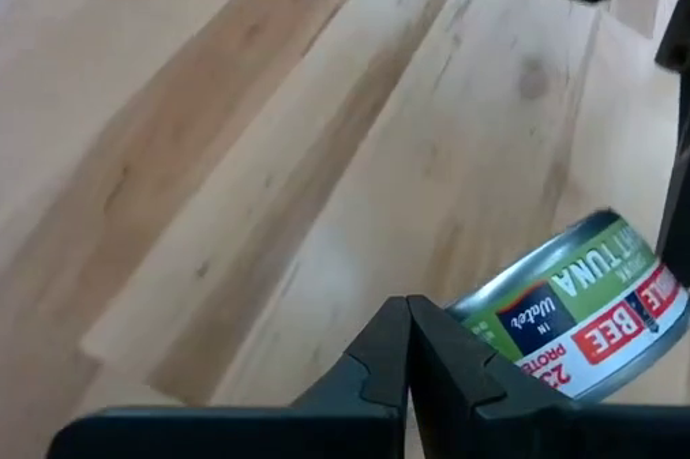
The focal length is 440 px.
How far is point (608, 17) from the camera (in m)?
0.293
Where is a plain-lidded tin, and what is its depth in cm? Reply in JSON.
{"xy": [584, 311], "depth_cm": 10.2}
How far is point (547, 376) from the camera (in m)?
0.100
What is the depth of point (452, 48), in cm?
23.9
